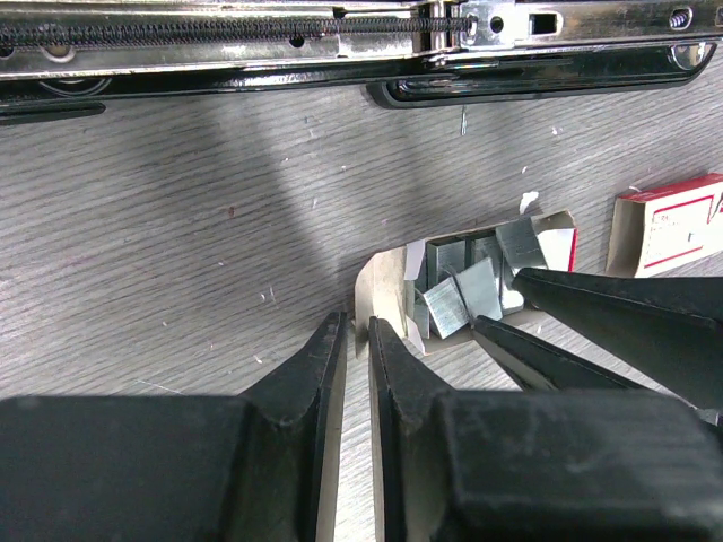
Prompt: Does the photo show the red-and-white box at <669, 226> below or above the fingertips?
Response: Above

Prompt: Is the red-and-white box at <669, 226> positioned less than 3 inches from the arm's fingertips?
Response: No

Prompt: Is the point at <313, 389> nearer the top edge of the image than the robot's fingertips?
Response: No

